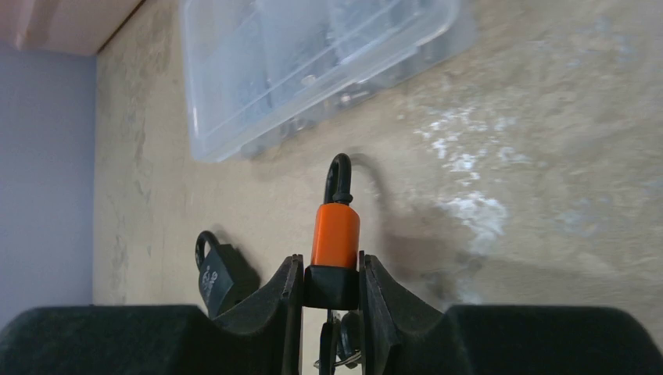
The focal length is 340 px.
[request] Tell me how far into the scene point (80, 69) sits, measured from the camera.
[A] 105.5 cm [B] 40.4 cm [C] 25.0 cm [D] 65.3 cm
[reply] D
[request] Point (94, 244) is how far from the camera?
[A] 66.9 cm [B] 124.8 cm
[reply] A
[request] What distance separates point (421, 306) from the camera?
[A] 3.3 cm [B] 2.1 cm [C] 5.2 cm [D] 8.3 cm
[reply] D
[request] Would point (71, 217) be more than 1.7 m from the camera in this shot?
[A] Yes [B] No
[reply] B
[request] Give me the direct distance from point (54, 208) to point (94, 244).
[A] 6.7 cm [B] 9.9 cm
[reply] B
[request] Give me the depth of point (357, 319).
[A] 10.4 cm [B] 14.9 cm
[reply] B
